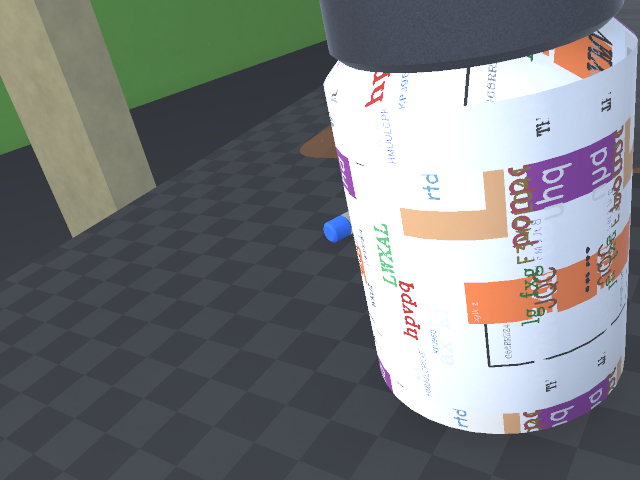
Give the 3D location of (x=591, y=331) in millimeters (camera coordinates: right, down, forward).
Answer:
(56, 19, 130)

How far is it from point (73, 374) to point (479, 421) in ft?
0.430

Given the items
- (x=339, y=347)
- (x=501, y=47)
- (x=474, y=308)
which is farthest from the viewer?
(x=339, y=347)

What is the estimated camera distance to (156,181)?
213.9 centimetres

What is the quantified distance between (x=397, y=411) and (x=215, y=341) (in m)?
0.069

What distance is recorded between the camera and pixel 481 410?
0.450 ft

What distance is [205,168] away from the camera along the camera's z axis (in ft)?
1.137

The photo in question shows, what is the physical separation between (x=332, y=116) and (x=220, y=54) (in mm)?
3368

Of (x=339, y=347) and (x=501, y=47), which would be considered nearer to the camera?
(x=501, y=47)

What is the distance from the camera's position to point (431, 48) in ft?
0.338

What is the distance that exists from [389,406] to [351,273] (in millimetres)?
68

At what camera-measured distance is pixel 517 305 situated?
0.122 metres

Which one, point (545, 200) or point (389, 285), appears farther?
point (389, 285)

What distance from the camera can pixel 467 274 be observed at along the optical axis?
120mm

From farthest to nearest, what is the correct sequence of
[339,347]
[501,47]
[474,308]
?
[339,347]
[474,308]
[501,47]

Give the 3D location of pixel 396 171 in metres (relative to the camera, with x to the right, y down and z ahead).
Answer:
(0.014, -0.013, 0.116)

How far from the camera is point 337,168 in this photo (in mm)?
308

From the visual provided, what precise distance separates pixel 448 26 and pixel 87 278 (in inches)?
8.01

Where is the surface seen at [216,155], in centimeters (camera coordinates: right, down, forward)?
(-6.0, -4.9, 36.2)

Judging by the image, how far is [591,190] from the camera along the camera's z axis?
0.114 metres

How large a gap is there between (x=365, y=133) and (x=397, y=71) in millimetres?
13

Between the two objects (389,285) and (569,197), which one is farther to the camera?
(389,285)

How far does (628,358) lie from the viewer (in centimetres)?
15.9
